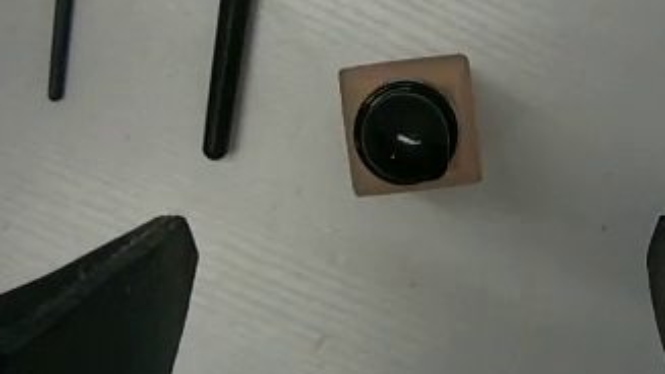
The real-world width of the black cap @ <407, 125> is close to 0.8 inches.
